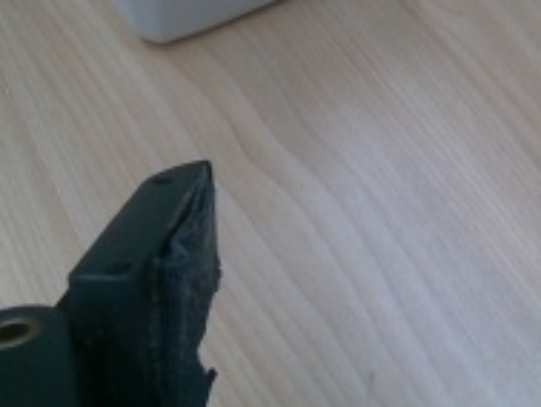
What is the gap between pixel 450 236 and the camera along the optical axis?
0.790 feet

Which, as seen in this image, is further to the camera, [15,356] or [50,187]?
[50,187]

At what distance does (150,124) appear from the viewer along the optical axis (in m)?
0.25

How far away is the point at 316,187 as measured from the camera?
24.4cm

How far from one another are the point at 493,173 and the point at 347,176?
0.207 ft

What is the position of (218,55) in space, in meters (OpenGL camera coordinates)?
(-0.021, 0.063, -0.263)

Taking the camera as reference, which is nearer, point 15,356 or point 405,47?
point 15,356

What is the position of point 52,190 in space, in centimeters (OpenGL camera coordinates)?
(-7.8, 0.5, -23.5)

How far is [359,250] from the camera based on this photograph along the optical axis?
0.773 feet

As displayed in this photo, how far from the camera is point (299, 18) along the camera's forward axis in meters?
0.27

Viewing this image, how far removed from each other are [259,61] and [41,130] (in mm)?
90

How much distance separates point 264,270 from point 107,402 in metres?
0.16

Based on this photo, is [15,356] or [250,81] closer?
[15,356]

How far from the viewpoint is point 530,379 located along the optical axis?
0.731 ft

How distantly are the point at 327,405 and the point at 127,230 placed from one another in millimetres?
154

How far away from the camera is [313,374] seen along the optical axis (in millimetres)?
218

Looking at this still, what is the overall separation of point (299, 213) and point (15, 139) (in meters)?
0.11

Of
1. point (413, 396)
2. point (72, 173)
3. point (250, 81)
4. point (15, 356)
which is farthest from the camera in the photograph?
point (250, 81)

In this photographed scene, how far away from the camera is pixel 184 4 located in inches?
9.49

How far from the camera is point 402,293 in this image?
9.09 inches

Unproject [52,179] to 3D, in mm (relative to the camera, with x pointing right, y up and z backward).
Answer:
(-79, 9, -237)

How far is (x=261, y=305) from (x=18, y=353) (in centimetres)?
16.2

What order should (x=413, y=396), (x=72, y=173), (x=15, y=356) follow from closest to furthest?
(x=15, y=356)
(x=413, y=396)
(x=72, y=173)
